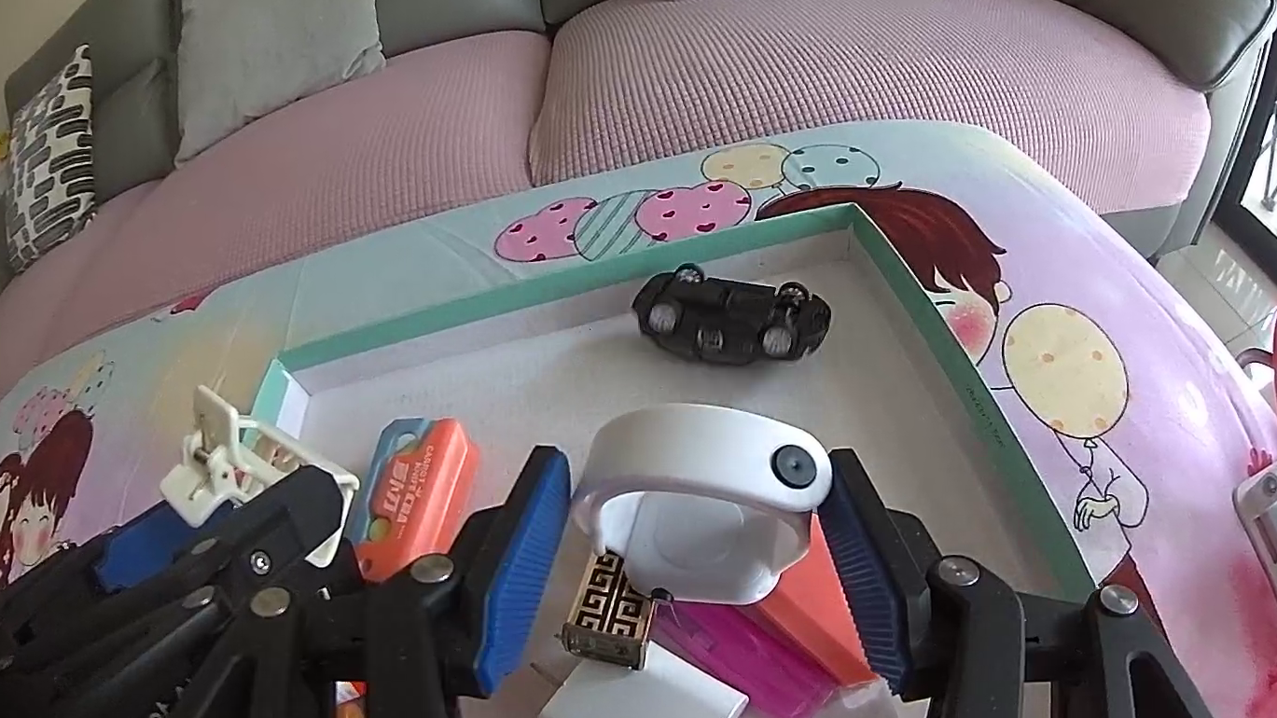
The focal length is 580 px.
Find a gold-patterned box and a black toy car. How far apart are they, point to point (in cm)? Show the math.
Gold-patterned box: pixel (609, 612), depth ~ 12.7 cm
Black toy car: pixel (730, 318), depth ~ 21.3 cm
Gap in the image plane ~ 8.0 cm
Depth gap = 21.3 - 12.7 = 8.6 cm
Straight-line distance = sqrt(gap in the image plane**2 + depth gap**2) = sqrt(8.0**2 + 8.6**2) = 11.7 cm
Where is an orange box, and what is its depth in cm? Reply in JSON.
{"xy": [418, 490], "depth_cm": 17.9}
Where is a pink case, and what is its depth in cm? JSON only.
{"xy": [749, 658], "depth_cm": 14.1}
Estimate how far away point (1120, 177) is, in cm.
46.6
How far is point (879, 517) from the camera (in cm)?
8.7
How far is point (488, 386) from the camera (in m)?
0.24
